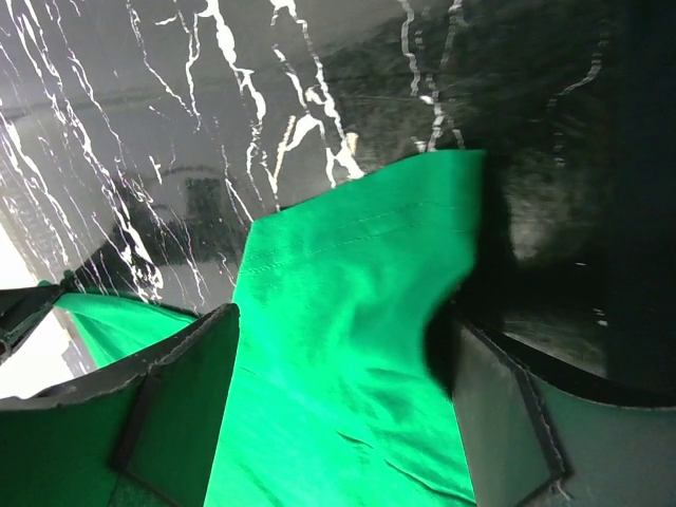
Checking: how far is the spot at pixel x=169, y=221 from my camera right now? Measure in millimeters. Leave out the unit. 252
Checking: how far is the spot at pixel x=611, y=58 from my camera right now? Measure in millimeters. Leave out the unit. 91
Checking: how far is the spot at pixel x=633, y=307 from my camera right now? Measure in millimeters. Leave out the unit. 110
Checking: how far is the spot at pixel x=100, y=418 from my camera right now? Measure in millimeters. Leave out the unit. 64
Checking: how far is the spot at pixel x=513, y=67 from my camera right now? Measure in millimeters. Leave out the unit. 104
